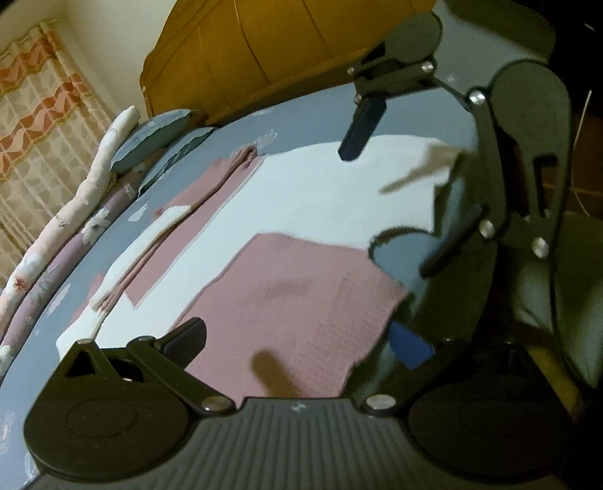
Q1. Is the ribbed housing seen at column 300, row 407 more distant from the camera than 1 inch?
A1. yes

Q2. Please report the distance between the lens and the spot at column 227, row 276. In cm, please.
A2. 24.3

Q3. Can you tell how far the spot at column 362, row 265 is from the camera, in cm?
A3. 18.2

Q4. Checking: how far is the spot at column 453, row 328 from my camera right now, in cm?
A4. 13.2

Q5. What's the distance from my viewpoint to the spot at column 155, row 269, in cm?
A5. 32.5

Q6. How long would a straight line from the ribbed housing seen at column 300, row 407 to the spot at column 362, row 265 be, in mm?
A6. 134

